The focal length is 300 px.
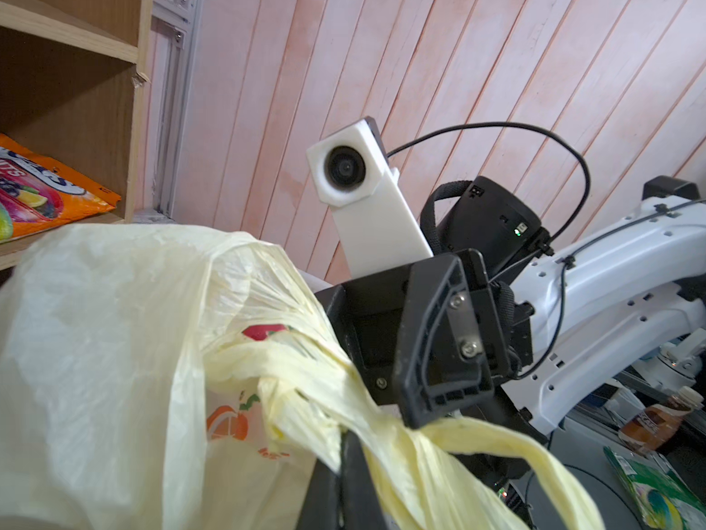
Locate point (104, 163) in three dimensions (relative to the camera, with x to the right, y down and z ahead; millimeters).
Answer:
(-248, -94, 294)

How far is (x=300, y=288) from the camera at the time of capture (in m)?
0.125

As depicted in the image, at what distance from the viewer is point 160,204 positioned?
0.752 m

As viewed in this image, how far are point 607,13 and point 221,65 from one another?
2.295ft

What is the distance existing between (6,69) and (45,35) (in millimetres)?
159

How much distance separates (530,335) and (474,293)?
13.5 cm

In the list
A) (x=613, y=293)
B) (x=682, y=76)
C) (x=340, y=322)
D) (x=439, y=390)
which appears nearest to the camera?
(x=439, y=390)

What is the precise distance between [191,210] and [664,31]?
963 millimetres

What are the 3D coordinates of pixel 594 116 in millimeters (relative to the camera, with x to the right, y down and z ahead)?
(422, -242, 563)

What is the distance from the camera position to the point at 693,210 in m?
0.283

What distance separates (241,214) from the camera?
2.451 ft

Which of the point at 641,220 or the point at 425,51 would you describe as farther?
the point at 425,51

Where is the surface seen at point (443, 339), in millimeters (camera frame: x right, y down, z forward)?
(42, 33, 142)

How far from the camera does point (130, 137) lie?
282 millimetres

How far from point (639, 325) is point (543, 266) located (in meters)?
0.126

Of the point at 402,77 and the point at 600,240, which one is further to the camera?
the point at 402,77

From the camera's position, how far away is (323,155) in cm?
15.5

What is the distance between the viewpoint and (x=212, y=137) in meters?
0.699

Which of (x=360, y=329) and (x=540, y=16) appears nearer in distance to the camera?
(x=360, y=329)

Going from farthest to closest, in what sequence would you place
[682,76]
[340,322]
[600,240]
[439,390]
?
[682,76]
[600,240]
[340,322]
[439,390]

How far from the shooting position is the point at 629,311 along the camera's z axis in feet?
1.042

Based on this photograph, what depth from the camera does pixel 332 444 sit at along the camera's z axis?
8.1 cm
